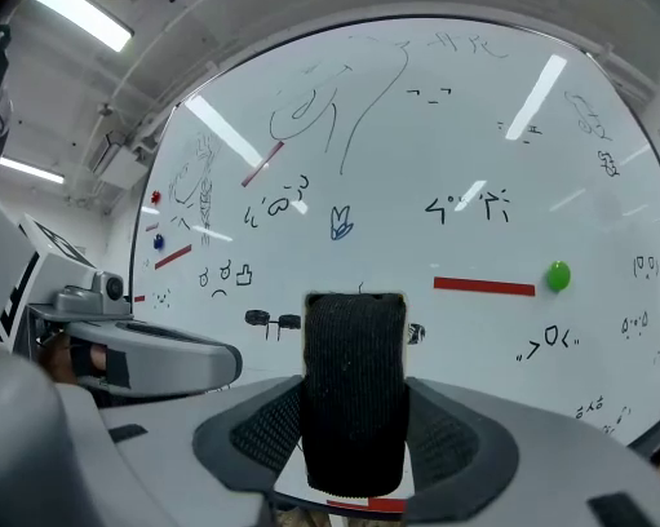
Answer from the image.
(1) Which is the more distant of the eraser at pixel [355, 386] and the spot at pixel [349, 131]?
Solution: The spot at pixel [349, 131]
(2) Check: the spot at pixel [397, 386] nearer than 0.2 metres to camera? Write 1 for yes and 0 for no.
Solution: 1
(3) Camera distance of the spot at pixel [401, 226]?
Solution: 18.2 centimetres
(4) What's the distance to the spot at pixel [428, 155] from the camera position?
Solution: 18.5 centimetres
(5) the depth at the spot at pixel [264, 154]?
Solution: 26.0 centimetres
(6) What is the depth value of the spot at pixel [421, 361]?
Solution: 15.5 centimetres
